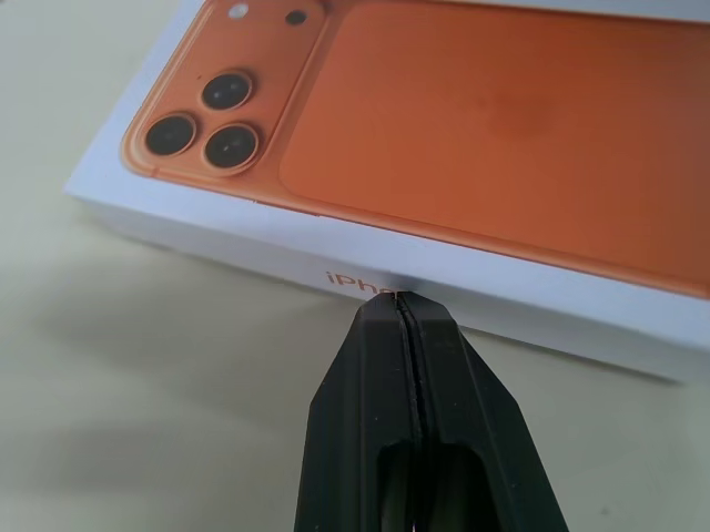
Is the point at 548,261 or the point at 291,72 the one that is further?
the point at 291,72

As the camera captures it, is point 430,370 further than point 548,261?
No

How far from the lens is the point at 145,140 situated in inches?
4.42

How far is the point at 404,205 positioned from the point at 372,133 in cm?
2.1

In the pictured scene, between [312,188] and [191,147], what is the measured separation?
36mm

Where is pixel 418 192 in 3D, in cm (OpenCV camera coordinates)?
(1.3, -1.6, 9.3)

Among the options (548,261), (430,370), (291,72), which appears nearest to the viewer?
(430,370)

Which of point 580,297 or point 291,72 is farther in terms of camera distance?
point 291,72

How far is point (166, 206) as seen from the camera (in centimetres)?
10.5

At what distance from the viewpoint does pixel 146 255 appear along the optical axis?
135mm

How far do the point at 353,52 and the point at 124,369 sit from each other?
0.345ft

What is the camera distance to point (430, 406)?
0.198 feet

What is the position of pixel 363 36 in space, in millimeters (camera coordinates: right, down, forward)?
(2, -60, 113)

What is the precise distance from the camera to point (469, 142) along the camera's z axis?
9.7 centimetres

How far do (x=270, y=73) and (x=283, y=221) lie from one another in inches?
1.76

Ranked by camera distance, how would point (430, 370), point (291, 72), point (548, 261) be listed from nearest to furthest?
point (430, 370)
point (548, 261)
point (291, 72)

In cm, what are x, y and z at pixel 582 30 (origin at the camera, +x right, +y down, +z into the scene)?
(5.6, -5.8, 10.6)

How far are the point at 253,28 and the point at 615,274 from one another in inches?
4.33

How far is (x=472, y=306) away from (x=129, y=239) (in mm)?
108

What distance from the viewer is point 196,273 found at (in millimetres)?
131

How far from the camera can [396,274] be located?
8.9 cm

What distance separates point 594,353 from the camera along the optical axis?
0.098 metres

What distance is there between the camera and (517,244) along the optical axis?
0.287 ft
